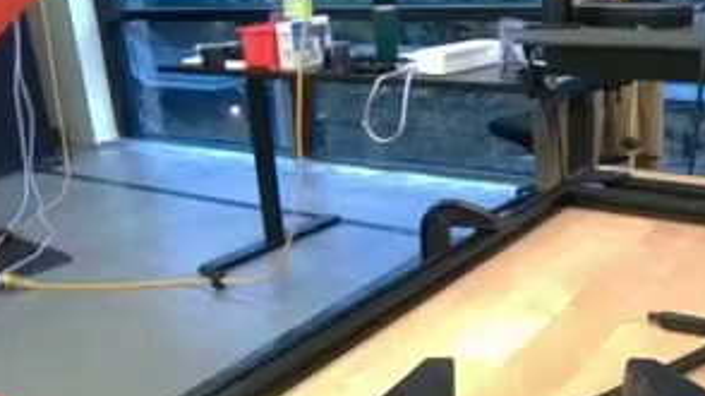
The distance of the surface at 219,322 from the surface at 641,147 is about 4.8 feet.
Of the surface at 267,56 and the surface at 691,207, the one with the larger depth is the surface at 267,56.
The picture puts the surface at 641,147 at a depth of 7.9 feet.
